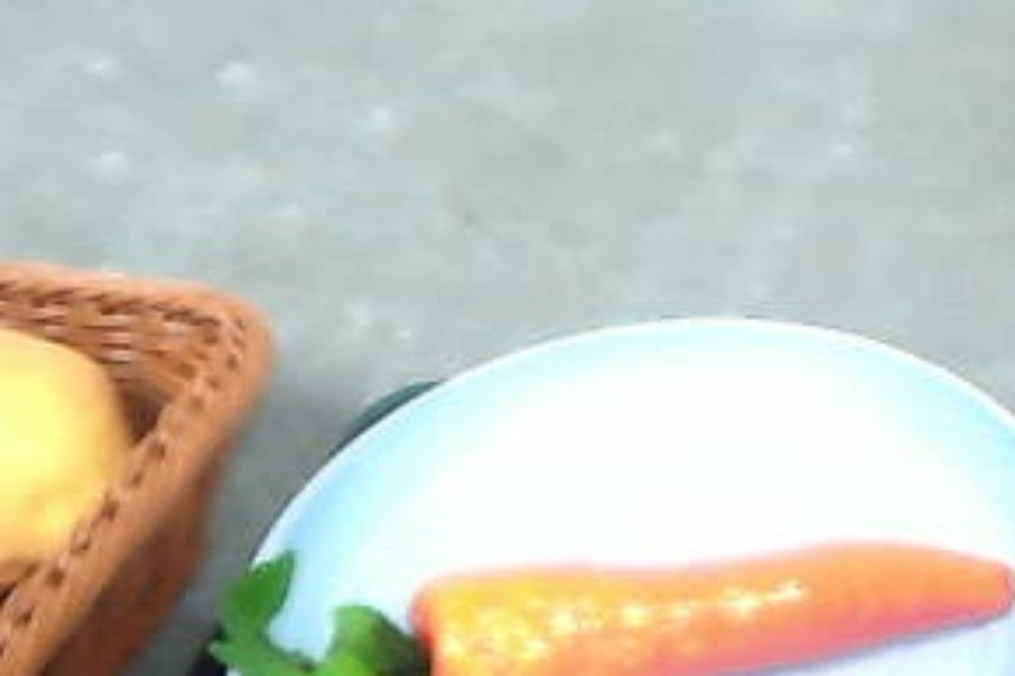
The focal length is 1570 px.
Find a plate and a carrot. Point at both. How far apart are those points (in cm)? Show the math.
Plate: pixel (663, 439), depth ≈ 42.2 cm
Carrot: pixel (537, 646), depth ≈ 34.0 cm
Difference in the image plane ≈ 5.7 cm
Depth difference = 42.2 - 34.0 = 8.2 cm
Total distance = √(difference in the image plane² + depth difference²) = √(5.7² + 8.2²) = 10.0 cm
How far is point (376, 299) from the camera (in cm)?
52.0
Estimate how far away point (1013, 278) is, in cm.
48.8
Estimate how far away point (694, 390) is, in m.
0.423
